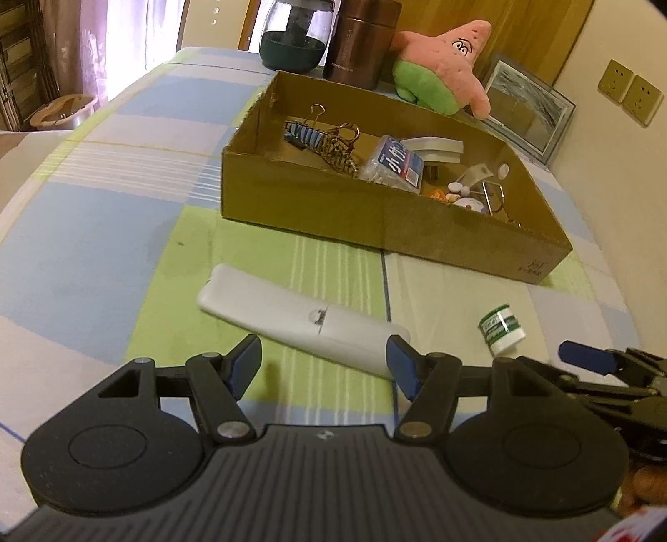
The range from the camera to point (344, 20) is 42 cm.
A string stretched from the long white plastic remote at (299, 317) to point (344, 20) would measure 52 cm.
The estimated depth of the long white plastic remote at (299, 317) from the camera is 20 cm.
Between point (128, 43) and point (349, 331), the nearer to the camera turns out to be point (349, 331).
Comparing point (336, 248) and point (305, 72), the smaller distance from the camera belongs to point (336, 248).
